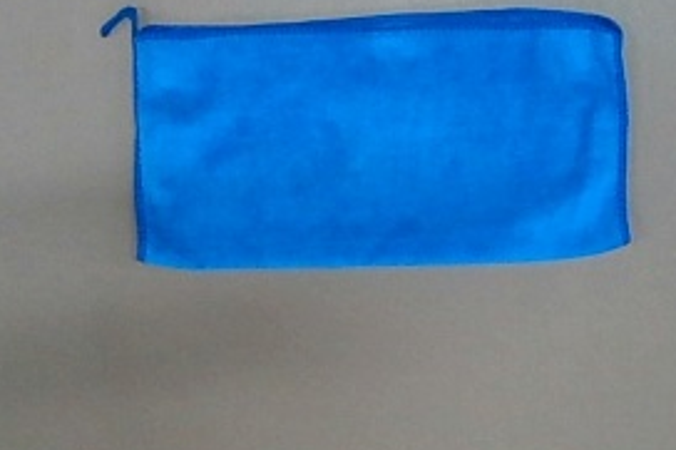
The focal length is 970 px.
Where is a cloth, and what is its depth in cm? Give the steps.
Position in the image: (393, 140)
Endpoints: (138, 139), (625, 136)
Size in the image = sqrt((625 - 138)**2 + (139 - 136)**2) = 487 px
Actual size ~ 29.6 cm
Depth = focal length * actual size / size in the image = 970 * 29.6 / 487 = 59.0 cm
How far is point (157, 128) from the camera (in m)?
0.585
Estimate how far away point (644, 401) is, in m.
0.608
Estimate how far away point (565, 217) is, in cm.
59.2
